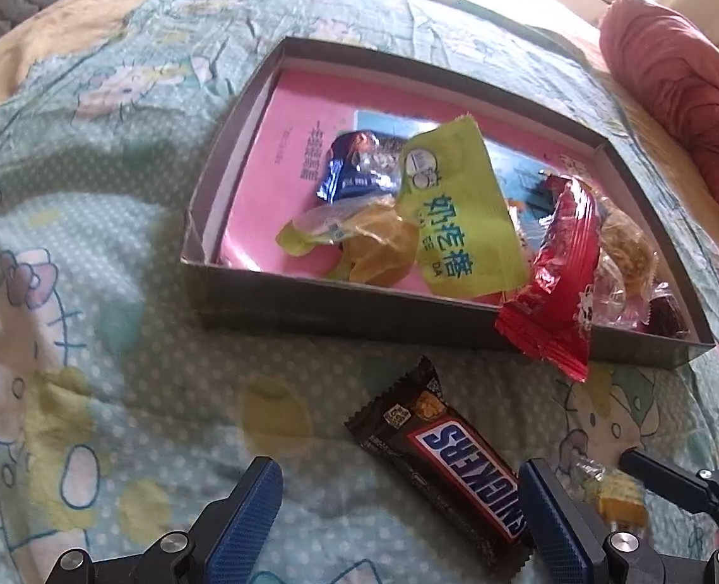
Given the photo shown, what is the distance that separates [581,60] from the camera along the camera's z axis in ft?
1.804

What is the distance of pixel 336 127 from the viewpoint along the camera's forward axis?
9.01 inches

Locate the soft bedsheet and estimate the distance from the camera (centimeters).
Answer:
(96, 319), 11.7 centimeters

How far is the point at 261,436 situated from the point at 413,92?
0.887ft

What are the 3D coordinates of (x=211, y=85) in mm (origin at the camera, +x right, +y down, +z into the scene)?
(-105, -147, 232)

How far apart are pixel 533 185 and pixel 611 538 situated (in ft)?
0.791

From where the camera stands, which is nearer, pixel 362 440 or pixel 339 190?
pixel 362 440

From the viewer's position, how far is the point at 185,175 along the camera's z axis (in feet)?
0.603

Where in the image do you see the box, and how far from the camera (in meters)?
[349, 310], 0.135 meters

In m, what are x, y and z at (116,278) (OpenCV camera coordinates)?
(-0.096, -0.009, 0.133)

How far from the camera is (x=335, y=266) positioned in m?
0.152

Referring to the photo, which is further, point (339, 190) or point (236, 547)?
point (339, 190)

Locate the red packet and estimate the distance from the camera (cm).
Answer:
[557, 281], 12.4 cm

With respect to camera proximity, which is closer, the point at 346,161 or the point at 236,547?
the point at 236,547

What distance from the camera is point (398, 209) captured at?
0.499 feet

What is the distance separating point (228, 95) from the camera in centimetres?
22.9

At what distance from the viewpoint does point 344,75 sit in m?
0.267

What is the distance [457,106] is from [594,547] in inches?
12.19

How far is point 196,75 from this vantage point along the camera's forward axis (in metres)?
0.236
